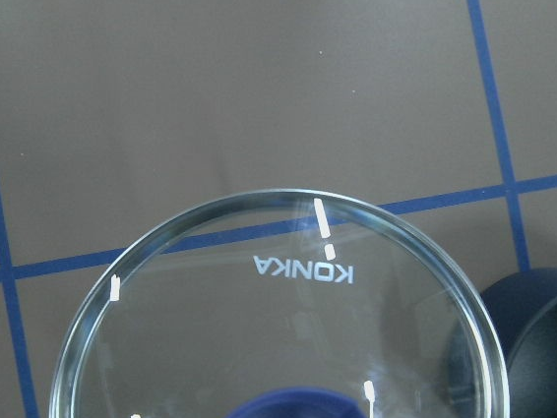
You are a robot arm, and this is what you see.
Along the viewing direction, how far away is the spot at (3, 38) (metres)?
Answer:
Approximately 0.372 metres.
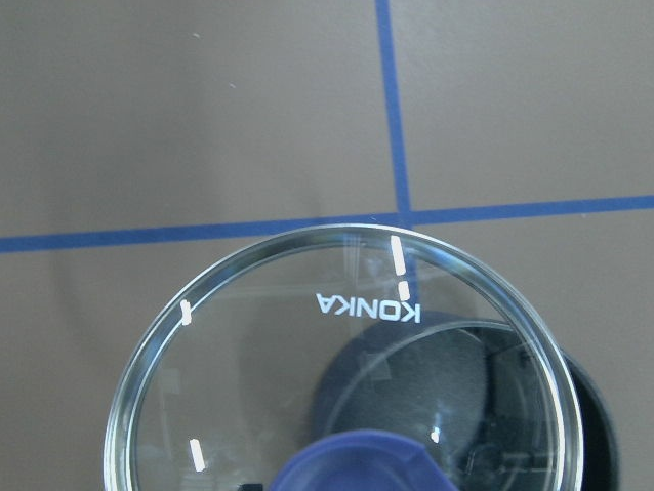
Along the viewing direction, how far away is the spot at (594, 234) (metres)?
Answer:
Approximately 0.371 metres.
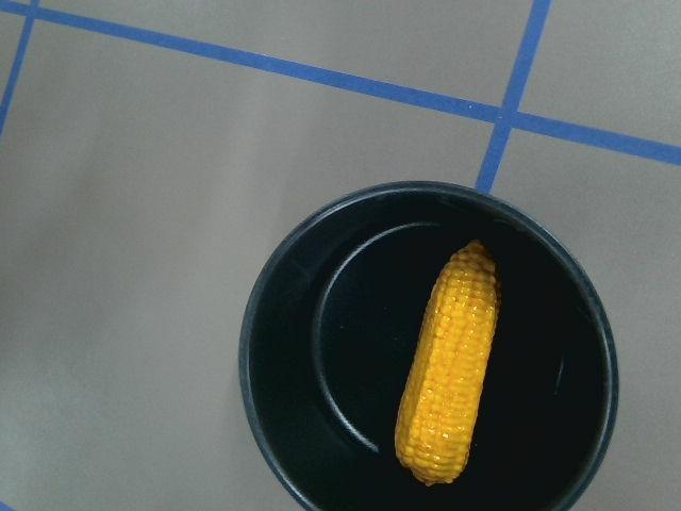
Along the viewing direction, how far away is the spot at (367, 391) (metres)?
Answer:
Approximately 0.305 metres.
